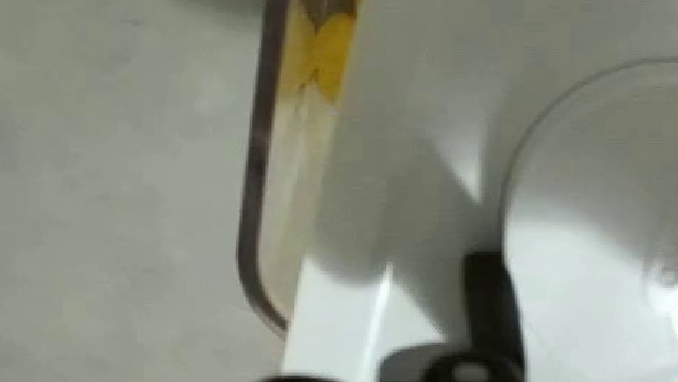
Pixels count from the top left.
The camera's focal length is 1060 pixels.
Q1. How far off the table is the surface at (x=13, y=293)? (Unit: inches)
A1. 0.0 inches

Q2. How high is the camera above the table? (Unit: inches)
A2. 13.0 inches

